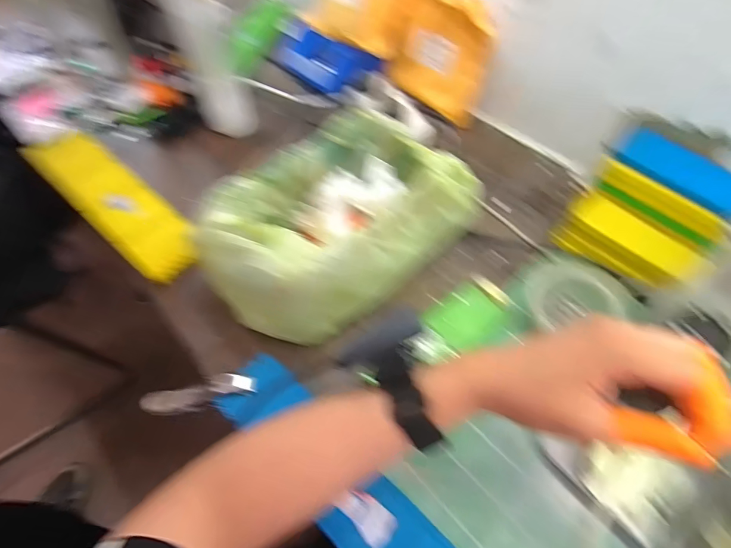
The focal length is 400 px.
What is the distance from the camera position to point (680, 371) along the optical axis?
244 mm

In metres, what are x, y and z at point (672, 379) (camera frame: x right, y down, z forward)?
(0.181, 0.063, 0.243)

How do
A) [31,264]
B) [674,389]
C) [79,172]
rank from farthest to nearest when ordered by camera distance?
[31,264] > [79,172] > [674,389]

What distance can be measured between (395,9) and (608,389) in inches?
24.25

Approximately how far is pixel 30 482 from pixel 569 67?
1.359 m

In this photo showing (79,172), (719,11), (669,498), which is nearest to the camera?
(669,498)

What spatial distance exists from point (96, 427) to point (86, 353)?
634 millimetres

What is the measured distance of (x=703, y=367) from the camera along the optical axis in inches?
9.70

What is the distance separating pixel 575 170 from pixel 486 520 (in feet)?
1.571

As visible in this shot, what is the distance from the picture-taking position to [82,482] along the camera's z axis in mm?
904

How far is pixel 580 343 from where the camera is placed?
0.864 ft

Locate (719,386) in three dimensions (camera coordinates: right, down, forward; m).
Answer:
(0.210, 0.067, 0.245)

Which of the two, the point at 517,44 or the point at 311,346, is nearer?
the point at 311,346

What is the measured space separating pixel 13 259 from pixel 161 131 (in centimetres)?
45.9

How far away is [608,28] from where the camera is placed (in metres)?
0.515

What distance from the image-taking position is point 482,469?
1.218 ft

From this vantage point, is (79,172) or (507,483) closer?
(507,483)

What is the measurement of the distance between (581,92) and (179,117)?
588mm

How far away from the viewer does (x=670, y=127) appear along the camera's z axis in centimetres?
51.2

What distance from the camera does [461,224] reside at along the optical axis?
0.503m

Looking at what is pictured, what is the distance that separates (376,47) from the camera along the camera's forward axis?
2.161ft

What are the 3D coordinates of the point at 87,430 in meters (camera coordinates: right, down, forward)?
(-0.736, 0.415, 1.017)

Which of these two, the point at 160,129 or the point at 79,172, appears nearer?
the point at 79,172
